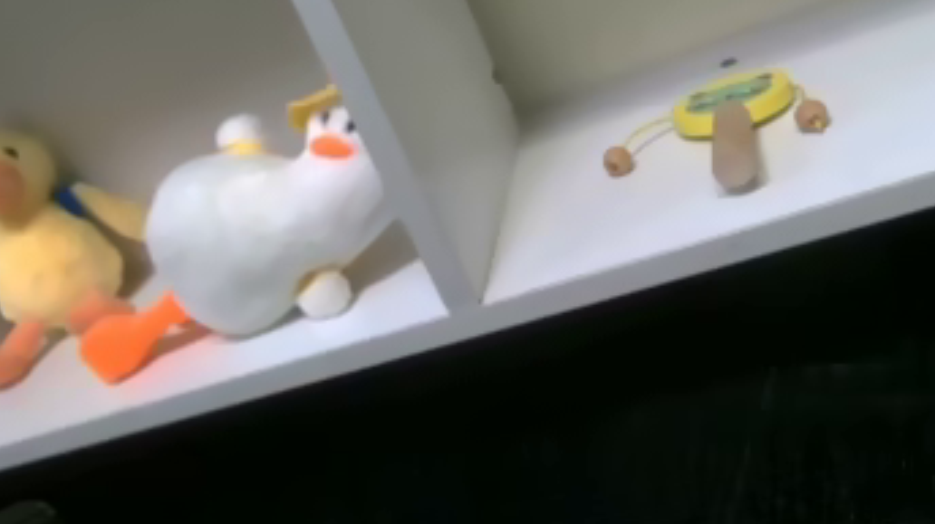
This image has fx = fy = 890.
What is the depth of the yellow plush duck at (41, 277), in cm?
47.1
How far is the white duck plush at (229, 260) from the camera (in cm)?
37.2
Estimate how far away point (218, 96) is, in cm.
46.1
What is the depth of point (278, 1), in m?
0.43
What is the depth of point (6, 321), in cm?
49.9
